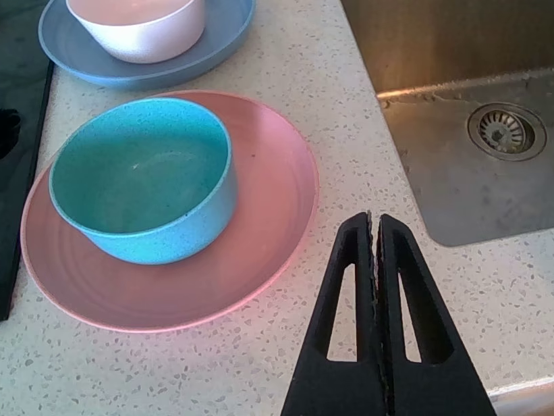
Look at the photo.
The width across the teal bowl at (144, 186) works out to 11 cm.
